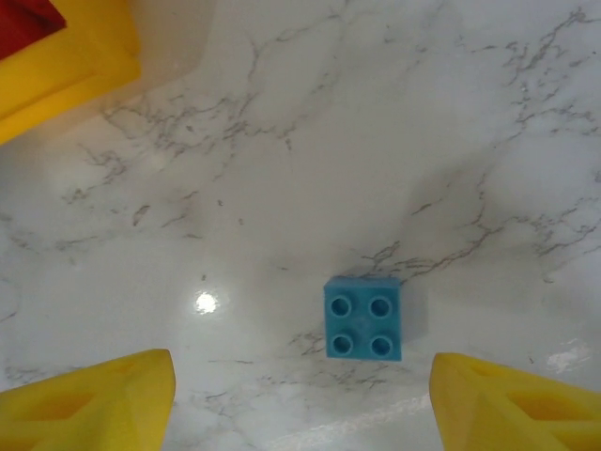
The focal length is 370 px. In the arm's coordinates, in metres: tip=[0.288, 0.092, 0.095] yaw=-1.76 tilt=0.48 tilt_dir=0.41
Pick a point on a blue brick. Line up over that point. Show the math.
Blue brick: at (362, 305)
Spot straight below the gripper: (345, 310)
Offset right in the image: about 0.007 m
Offset up in the image: about 0.001 m
Image right, in the arm's axes = (cos(yaw), sin(yaw)) = (cos(-1.76), sin(-1.76)) = (-0.188, -0.982)
Image up, in the arm's axes = (-sin(yaw), cos(yaw)) = (0.982, -0.188)
Move = offset right * image right + offset up * image up = 0.007 * (-0.188, -0.982) + 0.001 * (0.982, -0.188) = (0.000, -0.007) m
Target = tip + move = (0.288, 0.092) + (0.000, -0.007) = (0.288, 0.085) m
Distance to move = sqrt(0.000^2 + (-0.007)^2) = 0.007 m
Lined up to begin with (within 0.02 m)? 0.007 < 0.02, so yes
